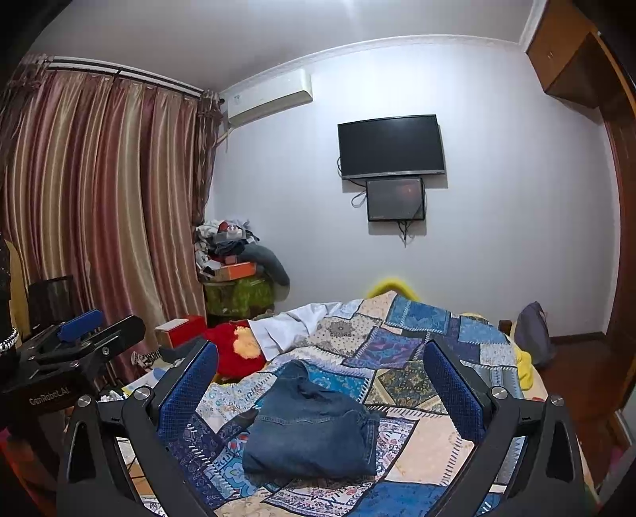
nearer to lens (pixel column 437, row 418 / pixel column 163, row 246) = pixel column 437, row 418
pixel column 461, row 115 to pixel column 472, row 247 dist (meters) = 1.0
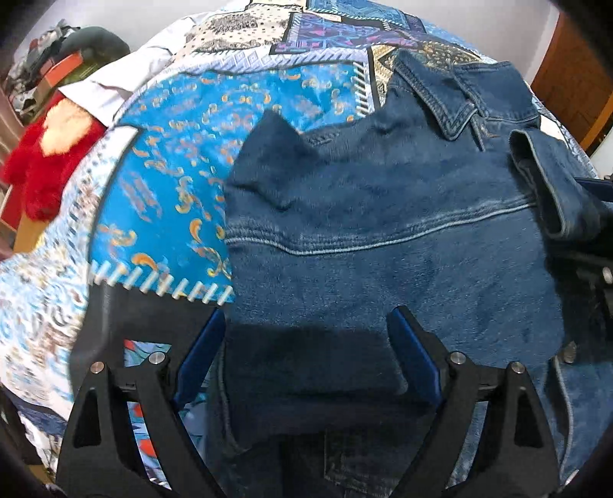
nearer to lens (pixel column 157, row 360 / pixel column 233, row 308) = pixel column 157, row 360
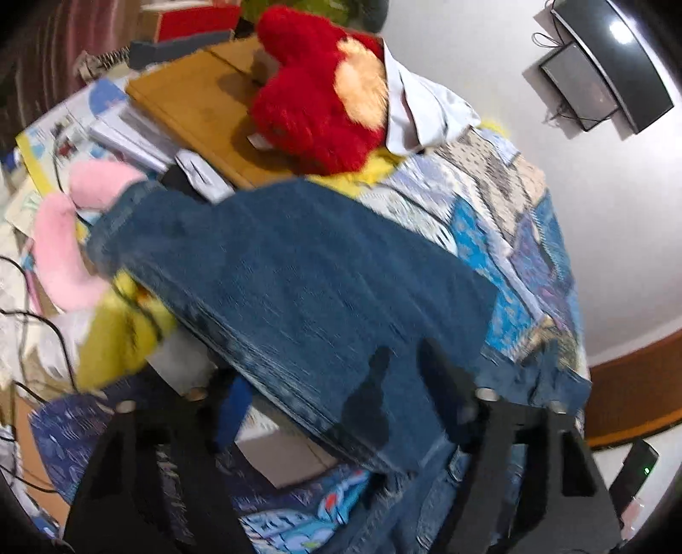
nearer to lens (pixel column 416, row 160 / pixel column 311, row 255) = pixel column 311, row 255
